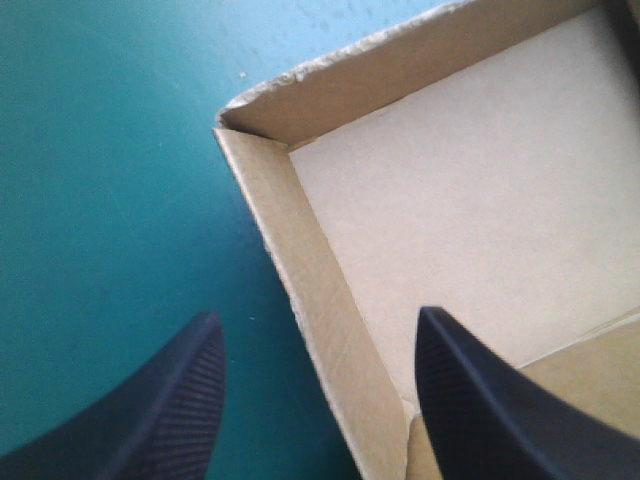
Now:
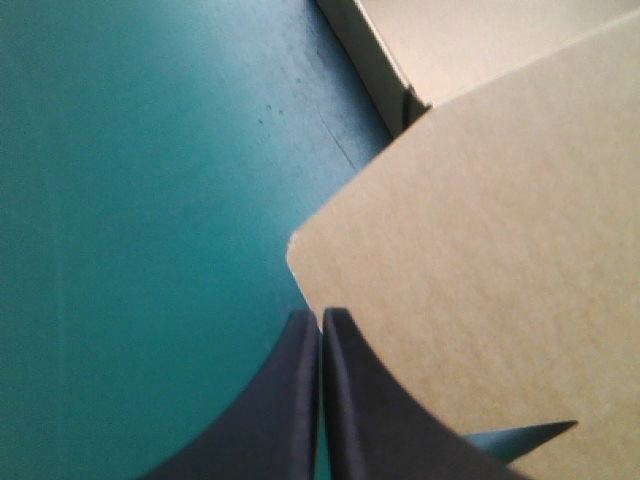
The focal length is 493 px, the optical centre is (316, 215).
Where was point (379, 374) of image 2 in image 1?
on the gripper
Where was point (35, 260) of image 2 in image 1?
out of view
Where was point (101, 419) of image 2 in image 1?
out of view
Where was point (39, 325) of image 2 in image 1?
out of view
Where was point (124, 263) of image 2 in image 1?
out of view
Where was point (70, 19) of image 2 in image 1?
out of view
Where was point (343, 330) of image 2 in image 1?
on the gripper
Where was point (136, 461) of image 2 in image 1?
out of view
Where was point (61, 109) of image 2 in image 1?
out of view
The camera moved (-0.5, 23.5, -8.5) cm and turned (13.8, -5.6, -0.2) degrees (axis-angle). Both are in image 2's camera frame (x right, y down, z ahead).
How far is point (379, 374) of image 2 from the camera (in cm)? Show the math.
Same point in image 1: it moves with the camera, so can't triangulate
Depth ≈ 8.7 cm
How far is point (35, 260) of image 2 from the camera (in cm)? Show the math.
Same point in image 1: out of view, so can't triangulate
Depth ≈ 34.4 cm
